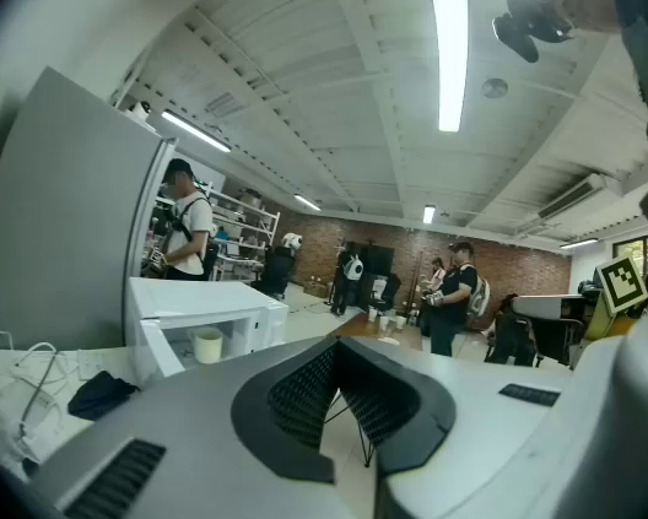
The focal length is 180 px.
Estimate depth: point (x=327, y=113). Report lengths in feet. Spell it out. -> Six feet.
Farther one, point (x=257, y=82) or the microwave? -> Point (x=257, y=82).
